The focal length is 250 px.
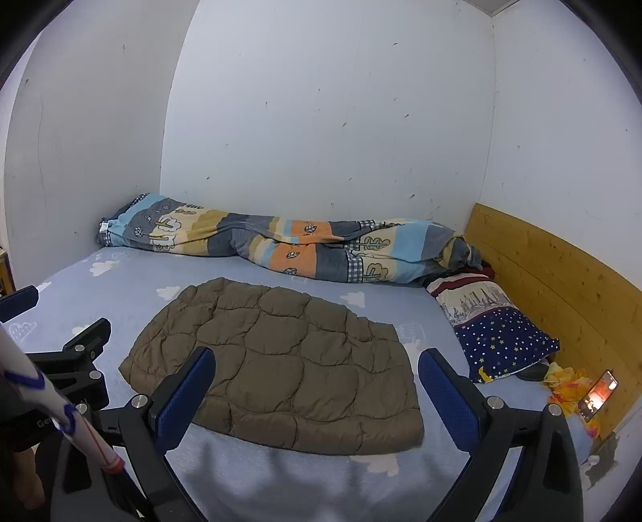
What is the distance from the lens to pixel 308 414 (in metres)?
0.314

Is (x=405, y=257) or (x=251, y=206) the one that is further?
(x=251, y=206)

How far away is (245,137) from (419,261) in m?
1.061

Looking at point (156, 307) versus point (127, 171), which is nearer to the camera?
point (156, 307)

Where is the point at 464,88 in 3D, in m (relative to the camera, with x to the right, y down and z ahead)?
(0.842, -1.077, 0.905)

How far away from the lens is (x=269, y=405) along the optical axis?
12.17 inches

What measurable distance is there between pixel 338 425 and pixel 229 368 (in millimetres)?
183

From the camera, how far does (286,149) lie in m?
1.156

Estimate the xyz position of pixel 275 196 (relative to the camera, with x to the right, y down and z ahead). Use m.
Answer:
(-0.223, -0.433, 1.266)

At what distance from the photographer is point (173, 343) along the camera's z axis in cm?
36.7

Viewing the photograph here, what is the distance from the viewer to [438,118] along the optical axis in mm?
1016

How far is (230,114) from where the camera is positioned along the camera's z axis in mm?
1065

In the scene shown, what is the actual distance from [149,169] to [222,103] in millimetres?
557

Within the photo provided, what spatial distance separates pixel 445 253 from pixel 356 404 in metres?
0.723

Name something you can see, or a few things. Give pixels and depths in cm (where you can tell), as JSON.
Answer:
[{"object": "jacket", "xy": [277, 361], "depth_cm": 36.6}, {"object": "wooden headboard", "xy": [562, 281]}, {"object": "starry pillow", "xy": [498, 333], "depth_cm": 57.1}, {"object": "phone", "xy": [600, 396]}]

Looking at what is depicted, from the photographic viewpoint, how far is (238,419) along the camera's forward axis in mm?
298

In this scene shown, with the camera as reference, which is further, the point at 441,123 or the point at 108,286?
the point at 441,123

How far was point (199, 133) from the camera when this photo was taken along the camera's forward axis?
3.643 feet
